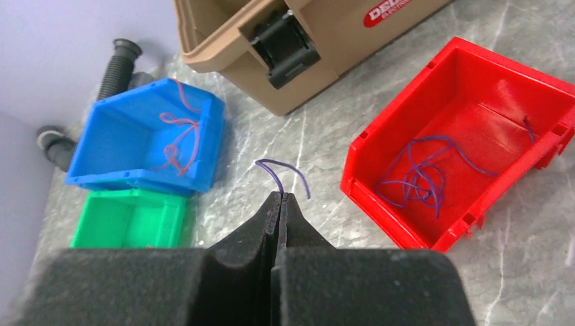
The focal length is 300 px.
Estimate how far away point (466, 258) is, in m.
0.274
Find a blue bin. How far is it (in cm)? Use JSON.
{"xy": [119, 159], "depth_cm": 54.4}
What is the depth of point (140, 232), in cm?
50.9
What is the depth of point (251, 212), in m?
0.412
